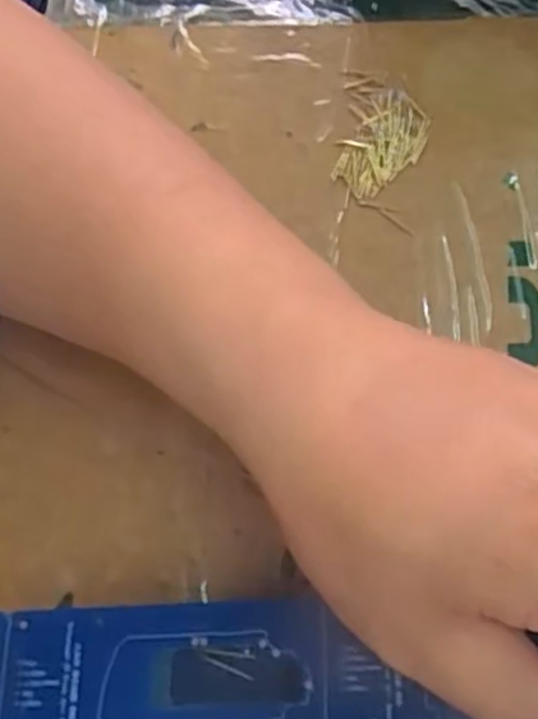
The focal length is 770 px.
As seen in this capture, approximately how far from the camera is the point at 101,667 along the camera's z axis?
230mm

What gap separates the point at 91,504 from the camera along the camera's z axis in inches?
10.52

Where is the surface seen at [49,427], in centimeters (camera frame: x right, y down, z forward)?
(-7.2, 2.3, 27.9)

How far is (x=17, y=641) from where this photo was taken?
0.24 metres

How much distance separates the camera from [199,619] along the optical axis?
0.753ft

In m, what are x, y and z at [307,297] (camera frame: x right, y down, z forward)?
(0.011, -0.016, 0.200)

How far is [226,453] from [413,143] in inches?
5.37

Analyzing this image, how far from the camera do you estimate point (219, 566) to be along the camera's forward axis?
0.834 feet

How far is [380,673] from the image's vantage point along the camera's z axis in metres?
0.22

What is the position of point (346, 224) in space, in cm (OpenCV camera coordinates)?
(3.0, -5.1, 28.7)

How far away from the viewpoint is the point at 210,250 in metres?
0.21

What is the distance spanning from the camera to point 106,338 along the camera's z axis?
9.30 inches

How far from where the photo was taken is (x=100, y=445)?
273mm
